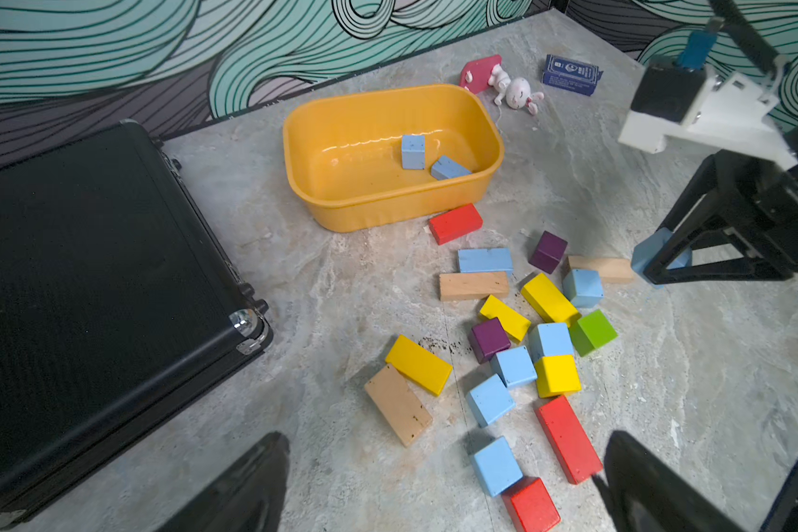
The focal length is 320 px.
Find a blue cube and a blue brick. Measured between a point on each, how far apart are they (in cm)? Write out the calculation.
Blue cube: pixel (494, 461), depth ~ 25.3 cm
Blue brick: pixel (513, 365), depth ~ 29.0 cm
Offset in the image plane ~ 6.4 cm
Depth offset = 29.0 - 25.3 = 3.7 cm
Distance = sqrt(offset in the image plane**2 + depth offset**2) = sqrt(6.4**2 + 3.7**2) = 7.4 cm
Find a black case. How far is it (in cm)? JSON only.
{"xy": [125, 298], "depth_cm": 25.9}
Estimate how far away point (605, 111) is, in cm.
53.9
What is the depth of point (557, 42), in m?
0.638
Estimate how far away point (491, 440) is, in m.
0.288
